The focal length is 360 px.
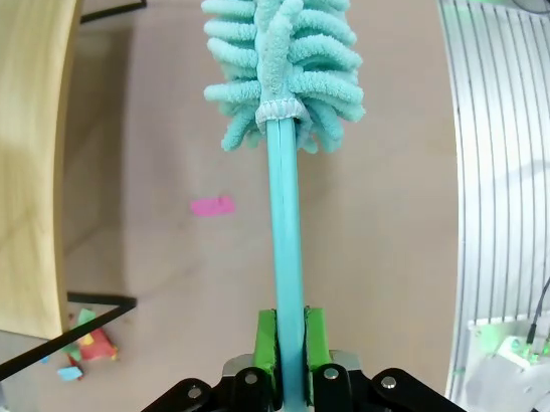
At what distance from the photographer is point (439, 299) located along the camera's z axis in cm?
40.2

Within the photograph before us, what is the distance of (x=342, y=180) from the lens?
41.3cm

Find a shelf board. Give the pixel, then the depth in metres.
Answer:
(4, 150), 0.268 metres

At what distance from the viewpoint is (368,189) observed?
1.349ft

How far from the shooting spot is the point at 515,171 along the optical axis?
537mm

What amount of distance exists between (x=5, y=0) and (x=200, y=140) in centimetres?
29.7

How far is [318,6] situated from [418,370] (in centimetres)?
42.8

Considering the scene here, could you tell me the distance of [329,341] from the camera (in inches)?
16.04

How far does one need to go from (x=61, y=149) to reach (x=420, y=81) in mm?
401

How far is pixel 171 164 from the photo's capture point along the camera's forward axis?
16.67 inches

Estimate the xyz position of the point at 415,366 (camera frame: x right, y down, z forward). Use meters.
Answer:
(0.177, 0.197, 0.401)

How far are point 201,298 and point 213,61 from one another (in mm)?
290

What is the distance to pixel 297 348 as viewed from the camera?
0.395ft

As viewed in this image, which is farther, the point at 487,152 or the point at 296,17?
the point at 487,152

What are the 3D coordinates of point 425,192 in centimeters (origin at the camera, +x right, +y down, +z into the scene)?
(17.8, -1.8, 40.8)

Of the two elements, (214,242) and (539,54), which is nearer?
(214,242)

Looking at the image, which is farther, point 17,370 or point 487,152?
point 487,152

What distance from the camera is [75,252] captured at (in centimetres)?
42.8
